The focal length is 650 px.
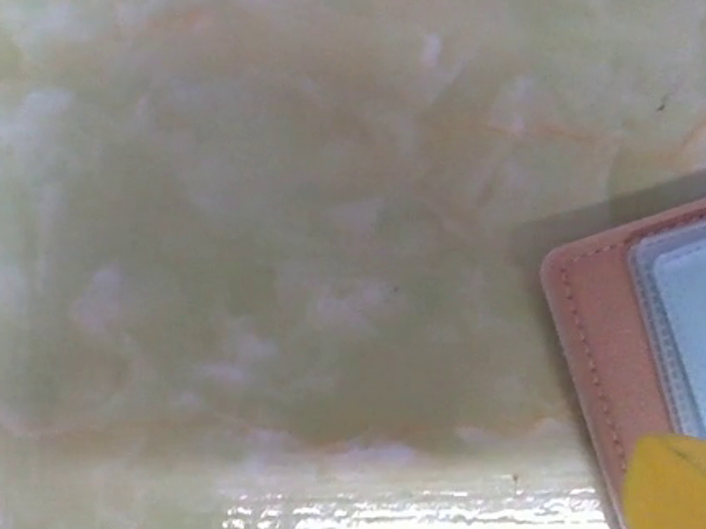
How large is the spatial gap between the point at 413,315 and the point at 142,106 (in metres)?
0.07

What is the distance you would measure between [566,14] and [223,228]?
0.268 feet

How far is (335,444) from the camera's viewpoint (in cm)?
13.4

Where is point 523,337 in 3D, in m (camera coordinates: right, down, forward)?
(0.034, 0.014, 0.135)

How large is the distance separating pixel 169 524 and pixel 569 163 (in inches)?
4.31

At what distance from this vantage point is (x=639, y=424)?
136 millimetres

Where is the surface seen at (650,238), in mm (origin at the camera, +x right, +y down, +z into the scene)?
(59, -5, 134)

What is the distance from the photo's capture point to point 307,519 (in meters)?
0.14

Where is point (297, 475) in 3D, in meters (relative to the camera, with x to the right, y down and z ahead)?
(-0.011, 0.043, 0.134)

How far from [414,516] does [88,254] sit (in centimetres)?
8.5

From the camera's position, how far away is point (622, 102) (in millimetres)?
134

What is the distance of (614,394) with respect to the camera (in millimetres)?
136

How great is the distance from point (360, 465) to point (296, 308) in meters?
0.03

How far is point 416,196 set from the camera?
0.13 m

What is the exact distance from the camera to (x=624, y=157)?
0.13 m

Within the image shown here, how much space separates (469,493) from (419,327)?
3.5 cm

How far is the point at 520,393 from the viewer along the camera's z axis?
0.446 feet

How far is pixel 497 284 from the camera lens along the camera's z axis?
134 millimetres
